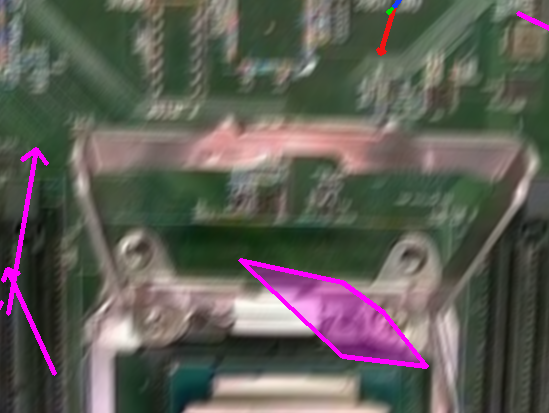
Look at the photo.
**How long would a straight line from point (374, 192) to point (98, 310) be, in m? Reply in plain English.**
Measured in 3D, the distance from point (374, 192) to point (98, 310) is 0.062 metres.

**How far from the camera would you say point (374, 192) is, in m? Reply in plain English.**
Measured from the camera, point (374, 192) is 0.160 metres away.

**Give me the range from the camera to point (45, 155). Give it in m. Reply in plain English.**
The estimated depth of point (45, 155) from the camera is 0.156 metres.

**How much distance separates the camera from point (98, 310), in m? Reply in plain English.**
The range from the camera to point (98, 310) is 0.158 metres.

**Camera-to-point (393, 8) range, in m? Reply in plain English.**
Point (393, 8) appears at a camera distance of 0.156 metres.

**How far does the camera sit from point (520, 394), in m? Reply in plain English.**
Measured from the camera, point (520, 394) is 0.166 metres away.

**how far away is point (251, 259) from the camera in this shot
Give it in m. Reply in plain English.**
Seen from the camera, point (251, 259) lies at a depth of 0.161 metres.

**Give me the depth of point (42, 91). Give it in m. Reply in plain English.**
The camera sees point (42, 91) at a depth of 0.154 metres.

